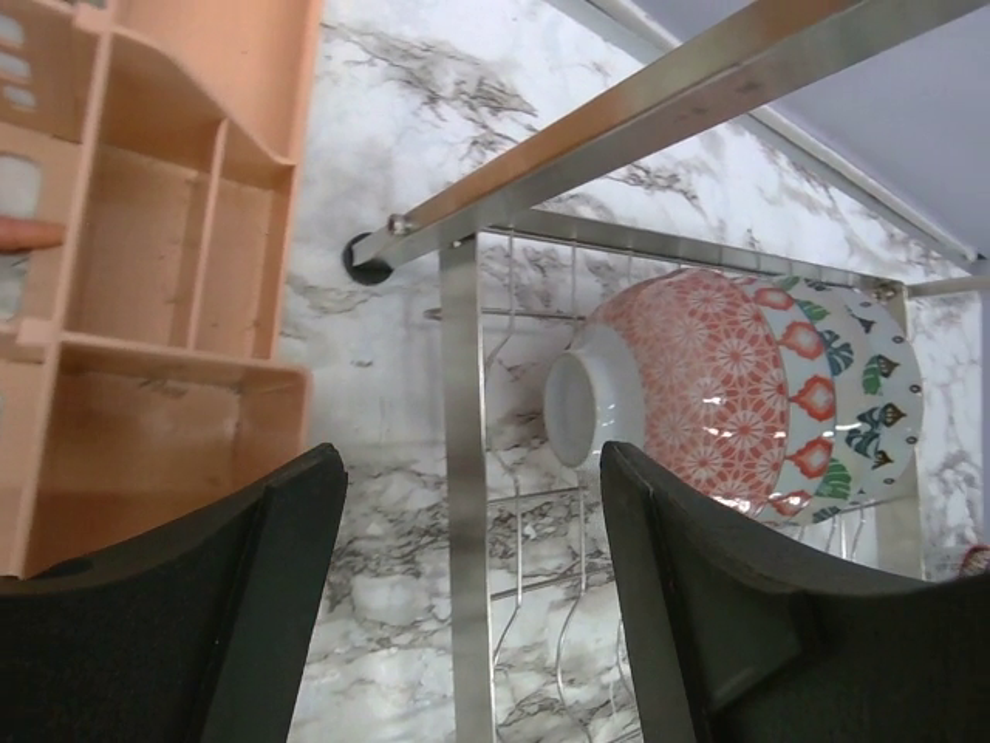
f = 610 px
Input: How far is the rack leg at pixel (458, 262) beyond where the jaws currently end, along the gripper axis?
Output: approx. 10.2 cm
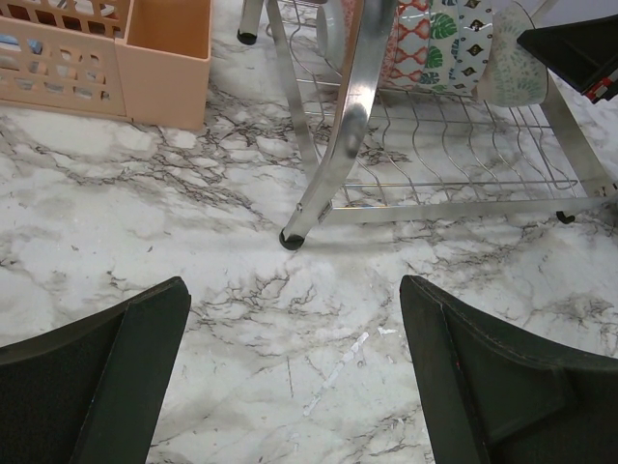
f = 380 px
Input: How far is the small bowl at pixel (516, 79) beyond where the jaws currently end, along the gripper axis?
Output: approx. 30.2 cm
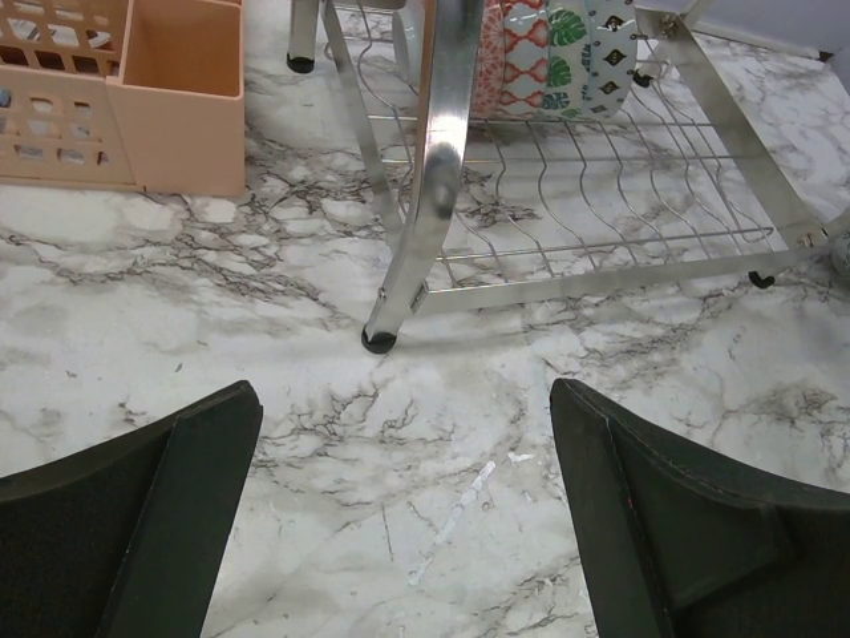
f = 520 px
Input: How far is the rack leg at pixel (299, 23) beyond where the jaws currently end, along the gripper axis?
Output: approx. 36.7 cm
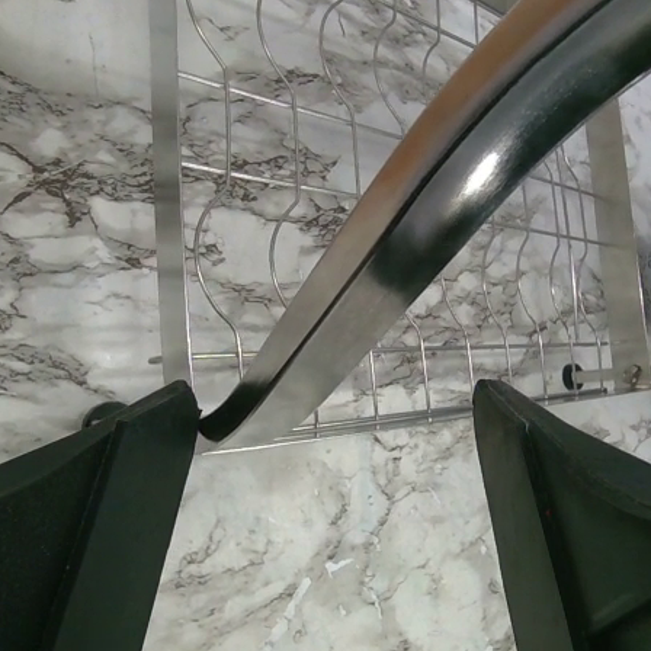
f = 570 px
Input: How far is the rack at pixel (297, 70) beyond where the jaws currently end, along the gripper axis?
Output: approx. 26.0 cm
